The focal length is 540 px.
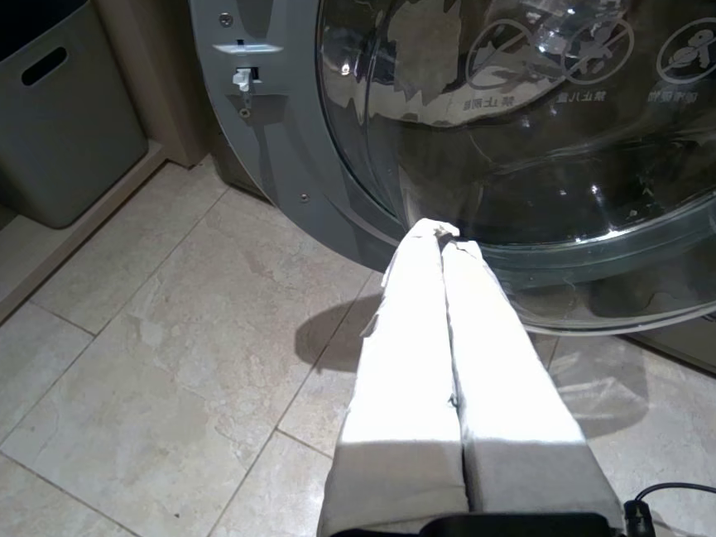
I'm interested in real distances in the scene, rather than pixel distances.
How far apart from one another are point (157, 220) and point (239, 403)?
1.315ft

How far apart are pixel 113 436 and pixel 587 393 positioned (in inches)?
28.43

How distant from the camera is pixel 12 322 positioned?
92.5 centimetres

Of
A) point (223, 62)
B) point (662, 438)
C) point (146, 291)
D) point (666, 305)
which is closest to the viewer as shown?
point (223, 62)

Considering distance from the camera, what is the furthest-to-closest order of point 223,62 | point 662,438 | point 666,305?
point 662,438, point 666,305, point 223,62

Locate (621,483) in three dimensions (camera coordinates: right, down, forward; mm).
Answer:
(379, 310, 751)

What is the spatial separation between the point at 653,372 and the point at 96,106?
1009 millimetres

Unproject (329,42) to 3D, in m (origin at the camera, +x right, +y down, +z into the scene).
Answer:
(-0.017, -0.138, 0.332)

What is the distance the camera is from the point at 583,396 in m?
0.82

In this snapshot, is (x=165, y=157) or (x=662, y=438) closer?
(x=662, y=438)

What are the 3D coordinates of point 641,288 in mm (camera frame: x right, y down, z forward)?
(241, 16, 445)

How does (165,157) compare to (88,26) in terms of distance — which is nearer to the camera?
(88,26)

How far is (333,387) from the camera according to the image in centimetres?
84.2

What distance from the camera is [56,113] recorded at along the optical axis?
0.87m

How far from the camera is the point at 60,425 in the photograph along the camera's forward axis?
828 mm

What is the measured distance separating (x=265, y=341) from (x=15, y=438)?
0.39 meters

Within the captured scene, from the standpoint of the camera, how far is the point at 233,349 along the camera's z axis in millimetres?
882

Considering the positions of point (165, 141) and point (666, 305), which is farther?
point (165, 141)

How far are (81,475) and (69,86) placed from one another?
1.919ft

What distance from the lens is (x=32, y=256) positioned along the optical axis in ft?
3.11

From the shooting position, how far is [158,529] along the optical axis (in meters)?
0.74

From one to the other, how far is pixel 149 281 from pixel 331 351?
34.6cm

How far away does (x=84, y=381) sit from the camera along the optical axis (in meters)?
0.86
